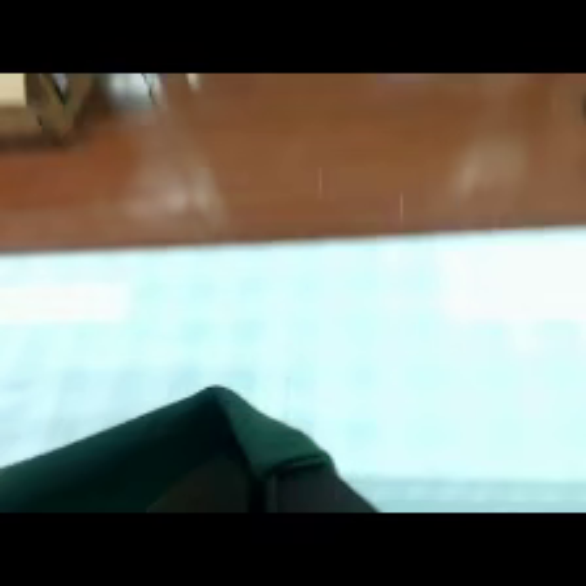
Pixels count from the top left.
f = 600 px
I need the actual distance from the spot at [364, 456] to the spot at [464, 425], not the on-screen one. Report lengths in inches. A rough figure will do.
That's roughly 4 in.
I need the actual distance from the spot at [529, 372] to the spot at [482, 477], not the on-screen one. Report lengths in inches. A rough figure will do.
That's roughly 5 in.
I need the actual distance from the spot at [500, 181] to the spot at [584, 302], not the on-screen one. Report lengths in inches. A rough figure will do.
That's roughly 8 in.
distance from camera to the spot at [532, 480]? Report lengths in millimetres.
Roughly 571 mm from the viewpoint.
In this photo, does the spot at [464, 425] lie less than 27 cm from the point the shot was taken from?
no
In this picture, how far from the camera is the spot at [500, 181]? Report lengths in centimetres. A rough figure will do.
The camera is 78 cm from the spot at [500, 181].
